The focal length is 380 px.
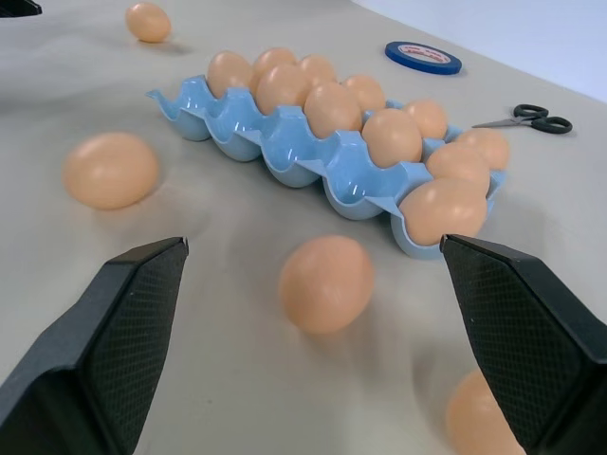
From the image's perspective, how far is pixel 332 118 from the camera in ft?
0.809

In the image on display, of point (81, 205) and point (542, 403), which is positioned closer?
point (542, 403)

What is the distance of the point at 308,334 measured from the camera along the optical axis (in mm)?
169

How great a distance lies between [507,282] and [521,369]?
0.053 ft

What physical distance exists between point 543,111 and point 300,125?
13.48 inches

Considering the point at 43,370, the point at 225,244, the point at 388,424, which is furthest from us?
the point at 225,244

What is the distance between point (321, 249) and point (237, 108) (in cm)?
14.9

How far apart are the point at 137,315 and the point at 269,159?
168 mm

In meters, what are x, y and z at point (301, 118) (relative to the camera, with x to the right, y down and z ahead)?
(0.002, -0.072, 0.250)

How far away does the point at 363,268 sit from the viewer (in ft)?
0.534

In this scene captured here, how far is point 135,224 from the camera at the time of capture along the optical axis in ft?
0.676

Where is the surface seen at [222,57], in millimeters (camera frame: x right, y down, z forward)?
(-58, -131, 288)

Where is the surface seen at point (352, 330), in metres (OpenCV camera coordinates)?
(0.025, 0.048, 0.175)

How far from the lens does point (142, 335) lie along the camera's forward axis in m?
0.073

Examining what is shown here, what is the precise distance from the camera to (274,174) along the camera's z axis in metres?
0.236

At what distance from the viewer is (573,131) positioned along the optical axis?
42.2 centimetres

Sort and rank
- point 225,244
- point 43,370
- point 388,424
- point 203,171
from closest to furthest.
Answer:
point 43,370
point 388,424
point 225,244
point 203,171

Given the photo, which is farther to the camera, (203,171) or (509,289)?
(203,171)

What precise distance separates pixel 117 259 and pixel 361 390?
11.6cm

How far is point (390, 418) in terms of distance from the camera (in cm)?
14.7

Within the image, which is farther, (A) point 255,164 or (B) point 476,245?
(A) point 255,164

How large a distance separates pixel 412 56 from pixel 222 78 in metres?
0.362

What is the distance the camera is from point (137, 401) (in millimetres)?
70
